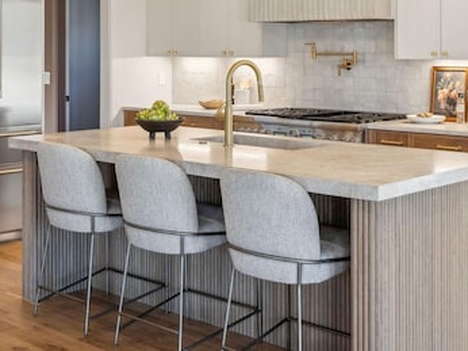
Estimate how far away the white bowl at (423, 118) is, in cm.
548.4
